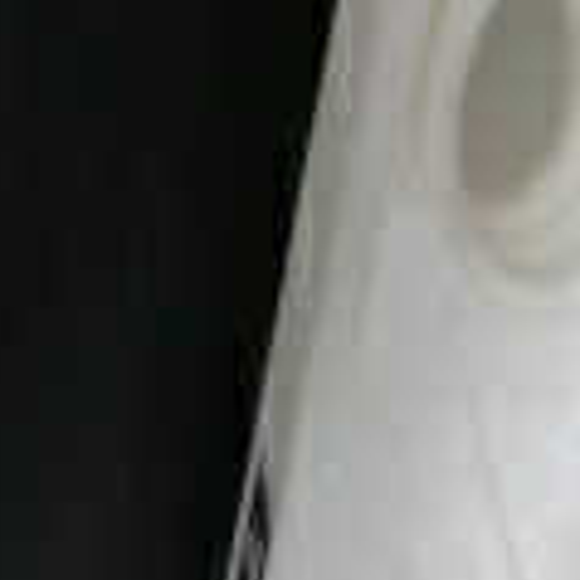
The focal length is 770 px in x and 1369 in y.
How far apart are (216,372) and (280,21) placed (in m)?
0.037

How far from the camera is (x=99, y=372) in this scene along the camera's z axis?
0.137m

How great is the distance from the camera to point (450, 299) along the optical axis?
140 millimetres

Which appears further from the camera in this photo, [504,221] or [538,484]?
[538,484]

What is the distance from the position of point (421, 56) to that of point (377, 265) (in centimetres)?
3.4

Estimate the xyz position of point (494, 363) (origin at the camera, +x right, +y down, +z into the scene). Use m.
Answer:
(0.036, 0.007, 0.142)

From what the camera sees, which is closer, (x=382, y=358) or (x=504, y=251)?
(x=504, y=251)

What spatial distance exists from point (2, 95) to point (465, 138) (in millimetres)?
78

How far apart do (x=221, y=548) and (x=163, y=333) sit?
26 millimetres

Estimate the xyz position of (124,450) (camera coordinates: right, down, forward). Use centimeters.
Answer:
(-3.0, 1.7, 14.0)

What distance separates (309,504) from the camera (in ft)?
0.374

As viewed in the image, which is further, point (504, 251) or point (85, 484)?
point (85, 484)

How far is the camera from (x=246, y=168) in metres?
0.133

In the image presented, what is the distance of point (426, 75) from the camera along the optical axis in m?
0.107

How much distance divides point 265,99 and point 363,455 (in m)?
0.041

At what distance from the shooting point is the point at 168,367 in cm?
13.8

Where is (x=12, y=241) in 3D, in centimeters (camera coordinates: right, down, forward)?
(-4.9, -0.5, 13.1)

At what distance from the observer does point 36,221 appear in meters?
0.131

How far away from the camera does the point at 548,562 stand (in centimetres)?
15.0

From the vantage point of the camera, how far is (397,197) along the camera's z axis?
13.6cm

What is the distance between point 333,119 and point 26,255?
0.182 ft
